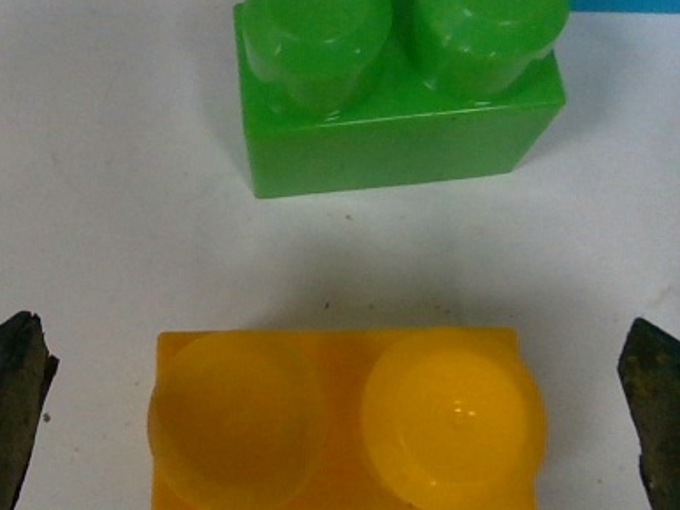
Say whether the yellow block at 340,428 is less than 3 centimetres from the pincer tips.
yes
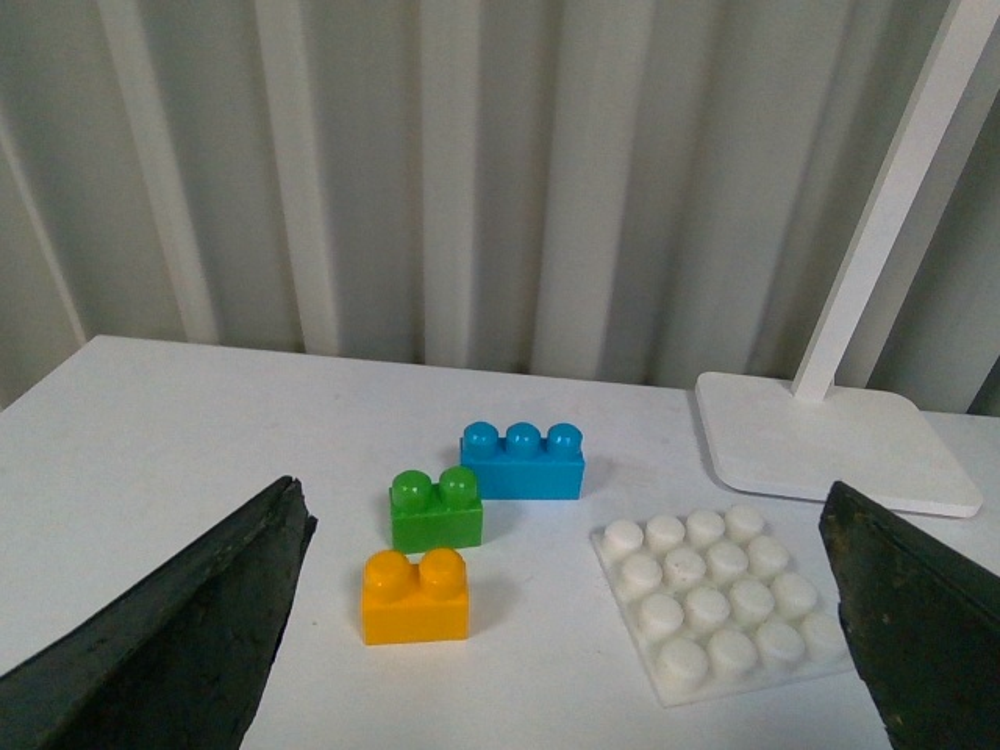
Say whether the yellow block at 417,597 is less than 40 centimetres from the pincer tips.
yes
